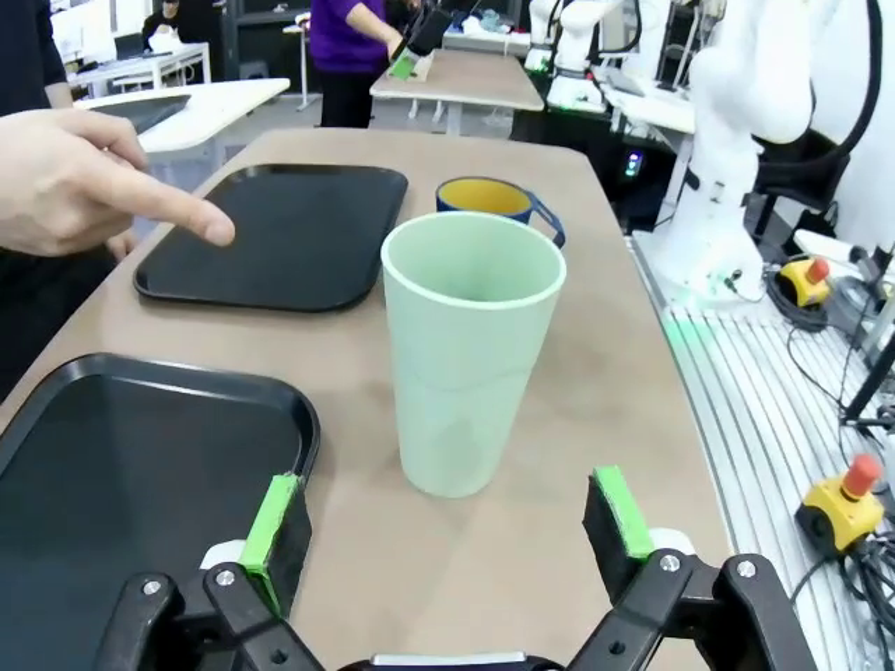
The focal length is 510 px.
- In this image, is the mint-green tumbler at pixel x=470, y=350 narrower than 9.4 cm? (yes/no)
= Yes.
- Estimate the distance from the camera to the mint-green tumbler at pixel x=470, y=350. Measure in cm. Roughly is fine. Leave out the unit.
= 22
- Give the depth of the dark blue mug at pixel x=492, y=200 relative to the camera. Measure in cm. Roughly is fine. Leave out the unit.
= 42
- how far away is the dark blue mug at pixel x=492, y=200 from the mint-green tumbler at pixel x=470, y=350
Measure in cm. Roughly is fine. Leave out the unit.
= 24
